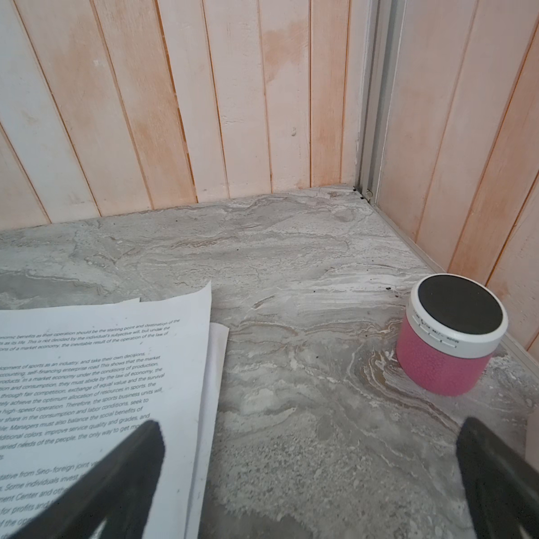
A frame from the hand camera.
Operator: Is the small pink speaker at (x=454, y=322) within 42 millimetres of the gripper's line of approach? Yes or no?
Robot: No.
Operator: left or right for the paper at (x=47, y=382)
Reply in plain English.
Robot: Left, that's it.
Operator: How far forward must the end effector still travel before its fingertips draw even with the paper at (x=47, y=382)? Reply in plain English.
Robot: Estimated 102 millimetres.
